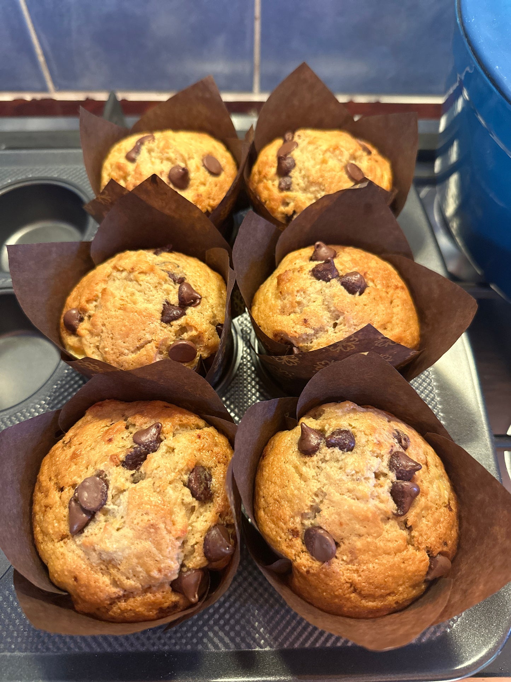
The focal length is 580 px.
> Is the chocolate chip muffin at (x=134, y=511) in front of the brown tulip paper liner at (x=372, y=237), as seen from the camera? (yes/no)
yes
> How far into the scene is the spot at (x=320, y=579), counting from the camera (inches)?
7.7 inches
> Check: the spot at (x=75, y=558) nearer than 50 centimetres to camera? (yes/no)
yes
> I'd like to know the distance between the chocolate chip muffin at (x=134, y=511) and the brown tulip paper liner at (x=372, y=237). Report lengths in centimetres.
15.1 centimetres
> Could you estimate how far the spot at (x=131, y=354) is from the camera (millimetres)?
233 millimetres
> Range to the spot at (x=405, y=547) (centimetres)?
19.7 centimetres
